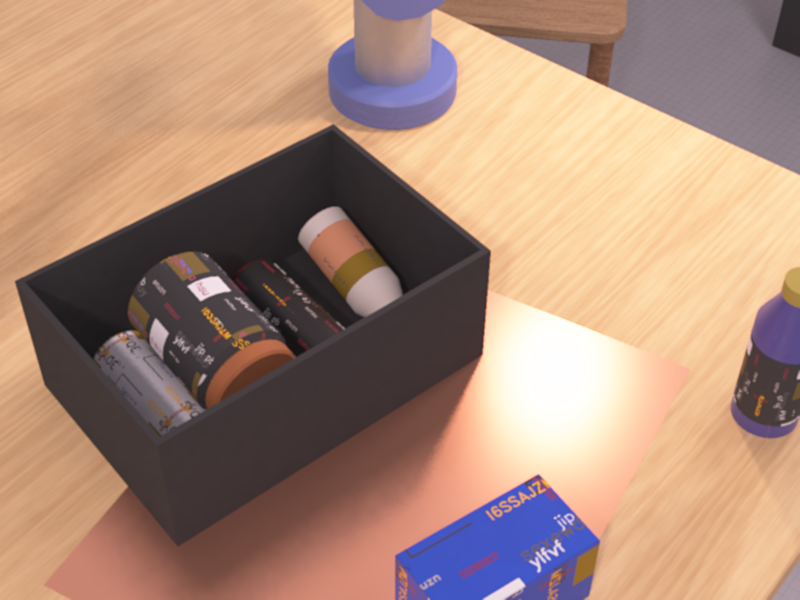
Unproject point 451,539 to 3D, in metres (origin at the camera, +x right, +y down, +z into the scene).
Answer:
(0.035, 0.161, 0.893)

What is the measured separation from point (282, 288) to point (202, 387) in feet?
0.47

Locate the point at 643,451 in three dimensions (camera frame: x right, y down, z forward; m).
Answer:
(0.190, 0.118, 1.035)

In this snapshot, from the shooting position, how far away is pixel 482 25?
2.24 meters

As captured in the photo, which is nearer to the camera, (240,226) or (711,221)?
(240,226)

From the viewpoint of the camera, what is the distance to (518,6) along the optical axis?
2.27 metres

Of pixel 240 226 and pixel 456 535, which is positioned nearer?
pixel 456 535

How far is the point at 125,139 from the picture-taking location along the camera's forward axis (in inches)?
51.15

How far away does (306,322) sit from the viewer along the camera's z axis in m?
1.05

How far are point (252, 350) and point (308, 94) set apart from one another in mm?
469

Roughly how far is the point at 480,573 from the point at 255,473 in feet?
0.66

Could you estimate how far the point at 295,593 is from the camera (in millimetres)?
945

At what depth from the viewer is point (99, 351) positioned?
1.03 metres

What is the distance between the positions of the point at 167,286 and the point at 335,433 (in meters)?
0.17

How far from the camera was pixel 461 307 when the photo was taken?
1.04m

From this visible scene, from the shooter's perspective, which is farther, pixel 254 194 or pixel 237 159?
pixel 237 159

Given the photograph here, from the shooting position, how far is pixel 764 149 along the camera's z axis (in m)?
2.72
